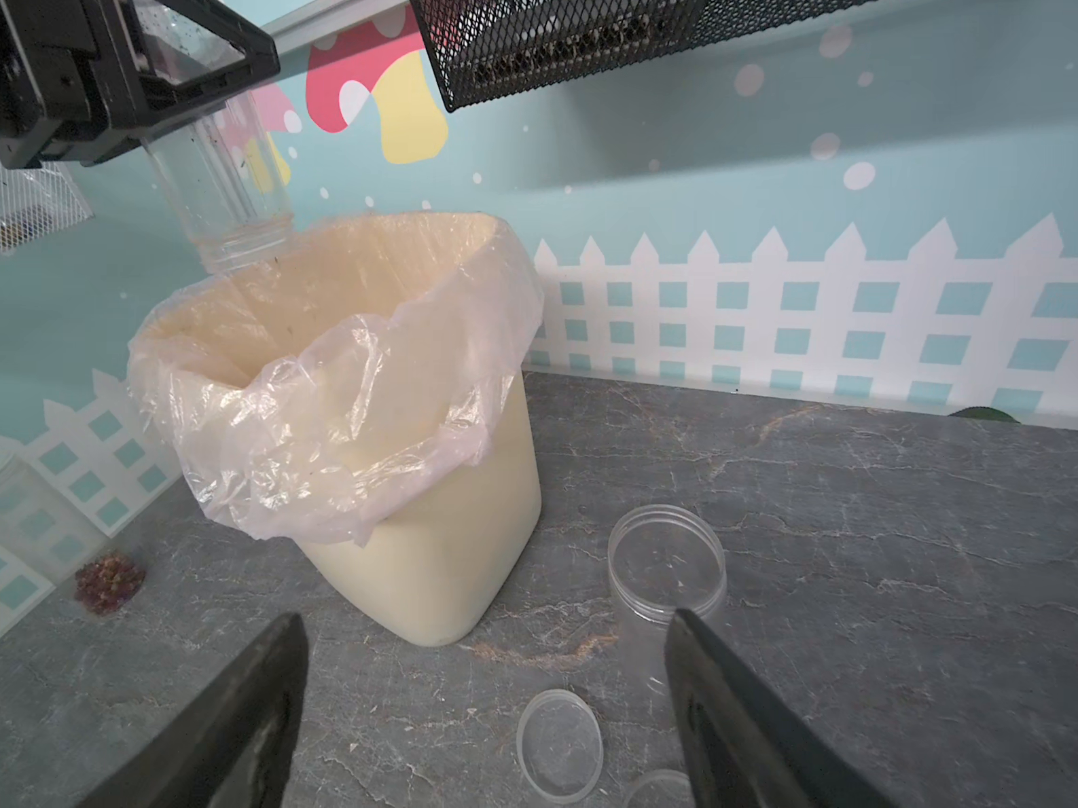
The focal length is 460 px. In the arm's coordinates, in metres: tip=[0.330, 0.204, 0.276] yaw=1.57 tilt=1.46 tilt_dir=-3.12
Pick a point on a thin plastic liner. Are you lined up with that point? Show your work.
Thin plastic liner: pixel (318, 373)
Going straight down, the gripper lands: below the picture
Gap right in the picture ≈ -0.071 m
Gap up in the picture ≈ 0.112 m
Picture right, in the arm's axes = (cos(yaw), sin(yaw)) = (cos(1.57), sin(1.57)) = (0.001, 1.000)
Picture up, in the arm's axes = (-sin(yaw), cos(yaw)) = (-1.000, 0.001)
Move = gap right × picture right + gap up × picture up = -0.071 × (0.001, 1.000) + 0.112 × (-1.000, 0.001) = (-0.112, -0.071) m
New position = tip + move = (0.330, 0.204) + (-0.112, -0.071) = (0.218, 0.133) m
Distance to move = √((-0.112)² + (-0.071)²) = 0.133 m
Lined up (within 0.02 m)? 0.133 ≥ 0.02, so no
